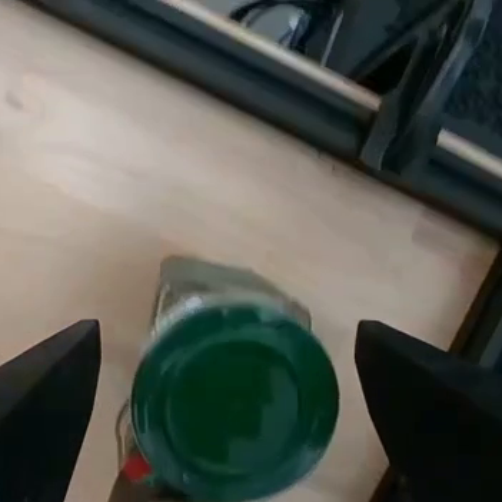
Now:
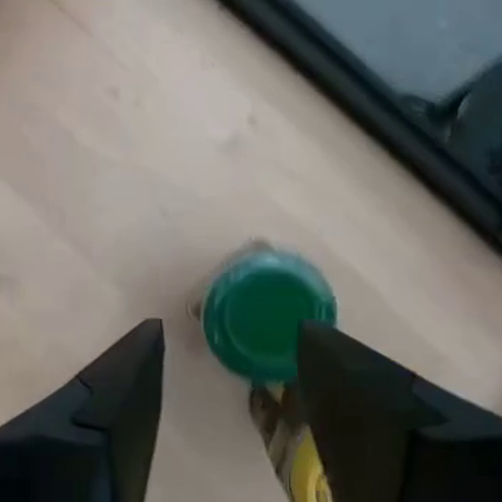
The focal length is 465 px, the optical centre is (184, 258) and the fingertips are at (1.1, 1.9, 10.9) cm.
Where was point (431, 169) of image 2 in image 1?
[257, 101]
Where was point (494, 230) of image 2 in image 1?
[353, 155]
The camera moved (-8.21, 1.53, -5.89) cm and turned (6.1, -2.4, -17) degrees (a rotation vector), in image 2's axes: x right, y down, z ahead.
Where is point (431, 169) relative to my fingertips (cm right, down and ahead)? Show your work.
Same point in image 1: (257, 101)
Lens distortion: small
With the camera's turn undone = (257, 101) rotated by (-6.1, 2.4, 17) degrees = (310, 183)
Disparity in x = 310 - 431 = -121 px
Pixels from centre = 310 - 184 = 126 px
Depth = (focal length · move right - pixels from centre · move ahead) / disparity = (465 · (-8.21) - 126 · (-5.89)) / (-121) = (-3817.65 - (-742.14)) / (-121) = -3075.51 / (-121) = 25.4 cm
Right of the camera = (x - centre x) · depth / focal length = (431 - 184) · 25.4 / 465 = 13.5 cm
Down from the camera = (y - centre y) · depth / focal length = (169 - 258) · 25.4 / 465 = -4.9 cm
Offset = (right, down, depth) - fingertips = (13.5, -4.9, 25.4) - (1.1, 1.9, 10.9) = (12.4, -6.8, 14.5) cm
If I closed now, would that point be between the fingertips? no
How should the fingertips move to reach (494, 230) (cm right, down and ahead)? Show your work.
Same point in image 1: (353, 155)
Lens distortion: small
With the camera's turn undone = (353, 155) rotated by (-6.1, 2.4, 17) degrees = (389, 261)
Disparity in x = 389 - 494 = -105 px
Pixels from centre = 389 - 184 = 205 px
Depth = (focal length · move right - pixels from centre · move ahead) / disparity = (465 · (-8.21) - 205 · (-5.89)) / (-105) = (-3817.65 - (-1207.45)) / (-105) = -2610.2 / (-105) = 24.9 cm
Right of the camera ≈ 16.8 cm
Down from the camera ≈ -1.5 cm
Offset = (right, down, depth) - fingertips = (16.8, -1.5, 24.9) - (1.1, 1.9, 10.9) = (15.7, -3.4, 14.0) cm
If I closed now, would that point be between the fingertips? no
